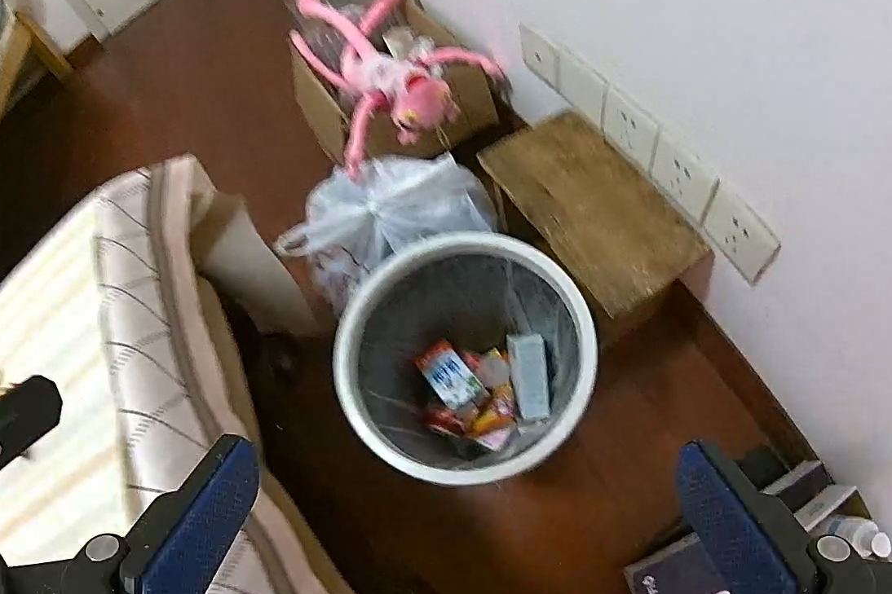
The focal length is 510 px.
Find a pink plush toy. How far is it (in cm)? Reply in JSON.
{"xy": [412, 90], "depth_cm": 66.3}
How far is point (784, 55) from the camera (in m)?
0.294
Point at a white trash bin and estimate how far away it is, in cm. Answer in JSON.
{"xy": [467, 288], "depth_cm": 58.4}
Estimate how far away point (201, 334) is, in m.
0.451
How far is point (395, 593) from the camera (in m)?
0.618
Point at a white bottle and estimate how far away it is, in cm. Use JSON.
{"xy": [857, 531], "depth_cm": 36.4}
